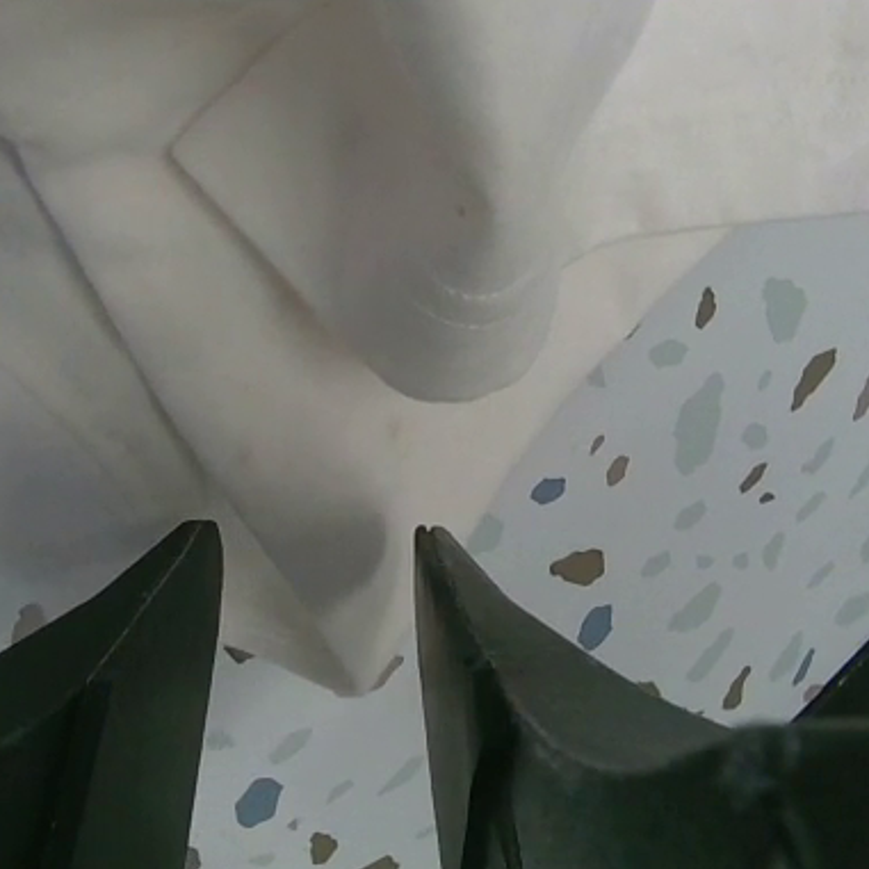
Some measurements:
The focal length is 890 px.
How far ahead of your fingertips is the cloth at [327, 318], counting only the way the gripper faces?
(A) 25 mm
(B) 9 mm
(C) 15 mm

(A) 25 mm

